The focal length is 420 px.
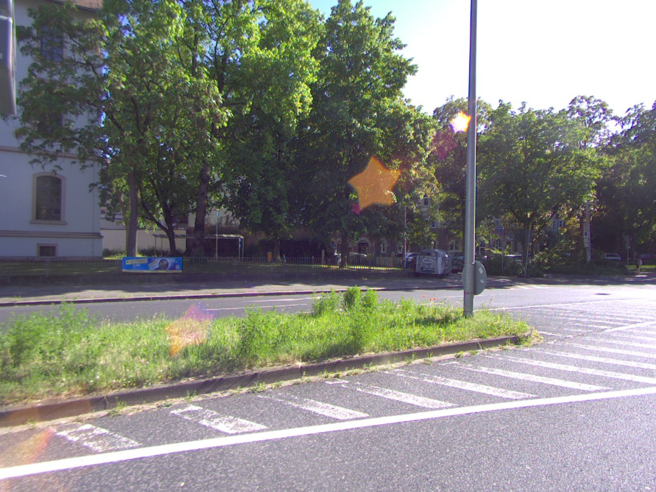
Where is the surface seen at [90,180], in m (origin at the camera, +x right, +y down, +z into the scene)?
(-11.13, -2.92, 18.97)

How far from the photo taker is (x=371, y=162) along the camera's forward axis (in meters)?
23.6

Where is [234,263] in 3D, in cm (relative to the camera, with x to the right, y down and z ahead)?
(-507, 92, 2241)

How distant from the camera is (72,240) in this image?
21.3 meters

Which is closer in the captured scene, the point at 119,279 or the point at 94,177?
the point at 119,279

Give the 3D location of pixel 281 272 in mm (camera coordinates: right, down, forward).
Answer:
(-2322, 1269, 20655)

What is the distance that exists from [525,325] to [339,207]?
16.2 m

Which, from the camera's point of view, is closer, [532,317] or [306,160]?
[532,317]

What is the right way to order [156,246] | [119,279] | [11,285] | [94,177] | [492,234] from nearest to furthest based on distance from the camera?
1. [11,285]
2. [119,279]
3. [94,177]
4. [156,246]
5. [492,234]

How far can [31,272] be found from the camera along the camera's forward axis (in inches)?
622

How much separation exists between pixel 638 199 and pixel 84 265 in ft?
135

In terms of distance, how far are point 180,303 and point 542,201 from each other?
29389 millimetres

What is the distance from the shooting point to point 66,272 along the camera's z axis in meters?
16.4

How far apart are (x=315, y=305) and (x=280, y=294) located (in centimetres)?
708

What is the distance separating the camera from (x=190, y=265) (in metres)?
20.2

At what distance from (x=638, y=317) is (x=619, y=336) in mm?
2627

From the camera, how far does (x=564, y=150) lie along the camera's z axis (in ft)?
89.4

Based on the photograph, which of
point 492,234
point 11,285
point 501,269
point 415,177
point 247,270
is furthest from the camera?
point 492,234

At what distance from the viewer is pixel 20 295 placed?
495 inches

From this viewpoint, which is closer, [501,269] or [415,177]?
[415,177]

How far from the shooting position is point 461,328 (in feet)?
21.8

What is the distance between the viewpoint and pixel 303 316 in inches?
281

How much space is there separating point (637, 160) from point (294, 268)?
38.2 metres
